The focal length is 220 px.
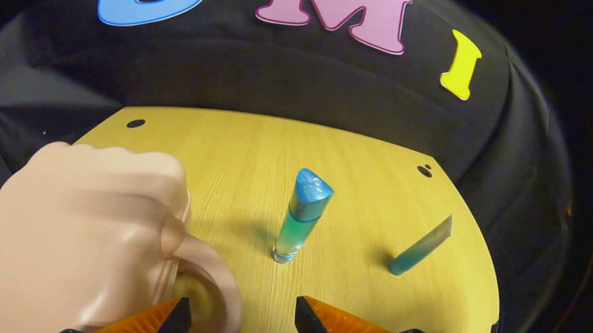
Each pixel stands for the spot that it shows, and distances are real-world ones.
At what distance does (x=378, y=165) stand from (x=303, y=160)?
209mm

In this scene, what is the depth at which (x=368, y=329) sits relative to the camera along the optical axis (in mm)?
81

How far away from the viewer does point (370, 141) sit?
0.66 metres

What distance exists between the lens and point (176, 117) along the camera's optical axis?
0.57m

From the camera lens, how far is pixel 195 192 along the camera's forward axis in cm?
34.5

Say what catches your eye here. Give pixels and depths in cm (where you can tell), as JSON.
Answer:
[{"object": "wooden table", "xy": [355, 178], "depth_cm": 47.5}, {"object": "teal tube", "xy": [420, 247], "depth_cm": 24.8}, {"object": "small pink suitcase", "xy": [74, 238]}, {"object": "blue-capped bottle", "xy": [300, 216], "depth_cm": 19.2}]

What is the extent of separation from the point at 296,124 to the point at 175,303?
23.23 inches

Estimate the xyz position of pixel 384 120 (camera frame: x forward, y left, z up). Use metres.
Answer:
(0.619, -0.268, 0.166)

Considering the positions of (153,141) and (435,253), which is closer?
(435,253)

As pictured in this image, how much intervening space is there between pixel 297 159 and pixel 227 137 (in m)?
0.18

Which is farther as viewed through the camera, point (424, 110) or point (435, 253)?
point (424, 110)

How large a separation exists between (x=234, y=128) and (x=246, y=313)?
18.99 inches

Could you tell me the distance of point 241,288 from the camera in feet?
0.72

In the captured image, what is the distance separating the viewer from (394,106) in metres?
0.58

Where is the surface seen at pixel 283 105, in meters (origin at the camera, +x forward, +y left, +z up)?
(0.603, 0.030, 0.195)

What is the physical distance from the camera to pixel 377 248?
324 millimetres

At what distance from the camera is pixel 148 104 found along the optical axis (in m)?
0.57
